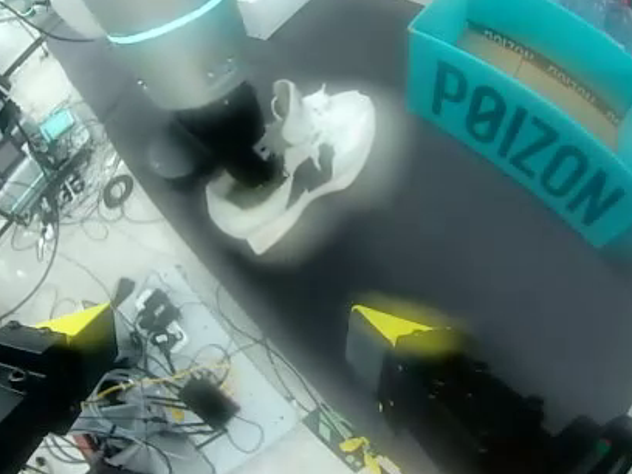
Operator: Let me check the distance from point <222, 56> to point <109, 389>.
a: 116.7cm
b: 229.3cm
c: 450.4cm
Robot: a: 116.7cm
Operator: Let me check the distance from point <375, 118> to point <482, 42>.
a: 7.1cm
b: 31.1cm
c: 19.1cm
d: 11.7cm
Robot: b: 31.1cm
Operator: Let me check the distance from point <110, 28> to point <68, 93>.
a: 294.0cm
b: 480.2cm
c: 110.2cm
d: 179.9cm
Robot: a: 294.0cm
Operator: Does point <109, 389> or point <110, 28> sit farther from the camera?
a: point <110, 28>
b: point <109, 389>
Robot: b: point <109, 389>
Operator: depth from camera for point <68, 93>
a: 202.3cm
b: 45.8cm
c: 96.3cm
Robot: a: 202.3cm
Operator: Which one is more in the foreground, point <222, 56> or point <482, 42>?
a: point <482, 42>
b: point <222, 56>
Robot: b: point <222, 56>
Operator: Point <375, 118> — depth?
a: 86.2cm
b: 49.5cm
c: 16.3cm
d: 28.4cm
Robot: b: 49.5cm
